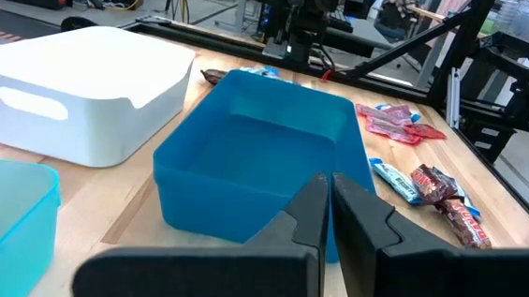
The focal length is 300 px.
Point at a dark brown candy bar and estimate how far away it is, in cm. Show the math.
Position in the image: (469, 231)
Edge pixels: (454, 232), (473, 218)
Apparent size = sqrt((473 - 454)**2 + (232 - 218)**2) = 24 px
Physical size ~ 2.6 cm
Depth = focal length * physical size / apparent size = 300 * 2.6 / 24 = 32.5 cm
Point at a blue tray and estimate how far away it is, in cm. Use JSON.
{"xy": [269, 132], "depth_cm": 43.6}
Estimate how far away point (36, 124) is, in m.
0.270
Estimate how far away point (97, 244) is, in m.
0.229
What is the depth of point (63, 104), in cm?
25.4
